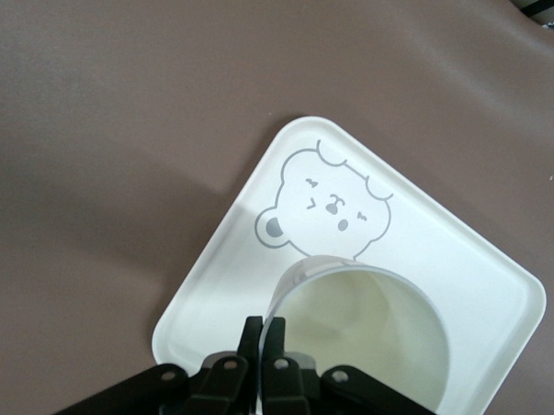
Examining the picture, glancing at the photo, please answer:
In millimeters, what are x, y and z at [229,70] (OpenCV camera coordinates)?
(-33, -96, 252)

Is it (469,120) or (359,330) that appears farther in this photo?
(469,120)

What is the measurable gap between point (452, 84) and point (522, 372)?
0.941 ft

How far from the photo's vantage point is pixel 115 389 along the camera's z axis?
103 millimetres

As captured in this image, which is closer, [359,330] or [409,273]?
[359,330]

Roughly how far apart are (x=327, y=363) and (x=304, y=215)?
0.109m

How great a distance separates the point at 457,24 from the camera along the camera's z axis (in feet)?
0.930

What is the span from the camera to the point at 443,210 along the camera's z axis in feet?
0.947

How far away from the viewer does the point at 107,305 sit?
252 millimetres

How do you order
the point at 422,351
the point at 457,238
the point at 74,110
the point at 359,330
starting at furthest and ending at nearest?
the point at 457,238
the point at 74,110
the point at 359,330
the point at 422,351

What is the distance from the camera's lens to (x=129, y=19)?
235 millimetres

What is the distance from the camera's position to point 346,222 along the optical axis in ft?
0.916

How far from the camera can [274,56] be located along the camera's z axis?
0.843 ft

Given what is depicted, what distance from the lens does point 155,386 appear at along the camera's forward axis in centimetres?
10.5

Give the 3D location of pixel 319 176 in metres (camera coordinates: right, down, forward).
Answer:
(0.032, -0.023, 0.269)

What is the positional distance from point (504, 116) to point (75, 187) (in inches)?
13.51

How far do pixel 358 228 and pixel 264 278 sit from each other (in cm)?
8.5

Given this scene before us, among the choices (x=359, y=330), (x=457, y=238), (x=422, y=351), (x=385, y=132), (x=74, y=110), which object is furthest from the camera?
(x=457, y=238)

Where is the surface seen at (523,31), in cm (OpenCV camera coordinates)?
(20.7, -14.8, 29.5)

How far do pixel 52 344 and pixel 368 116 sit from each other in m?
0.283

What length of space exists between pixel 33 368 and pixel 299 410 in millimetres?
243

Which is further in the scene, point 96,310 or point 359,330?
point 96,310

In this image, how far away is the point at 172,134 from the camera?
0.248 metres
